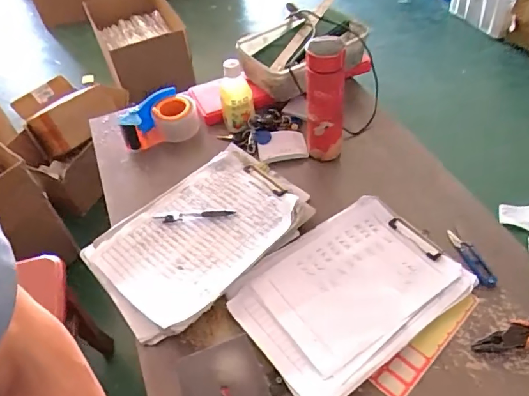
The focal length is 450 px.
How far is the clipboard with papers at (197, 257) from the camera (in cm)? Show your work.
Opposite edges: (119, 311), (298, 187)
Real size ~ 36.6 cm
Size in pixels = sqrt((298 - 119)**2 + (311 - 187)**2) = 218 px
Depth = focal length * real size / size in pixels = 450 * 36.6 / 218 = 75.6 cm
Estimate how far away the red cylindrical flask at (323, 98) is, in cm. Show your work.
Opposite edges: (325, 35), (325, 161)
Real size ~ 23.0 cm
Size in pixels = 161 - 35 = 126 px
Depth = focal length * real size / size in pixels = 450 * 23.0 / 126 = 82.1 cm
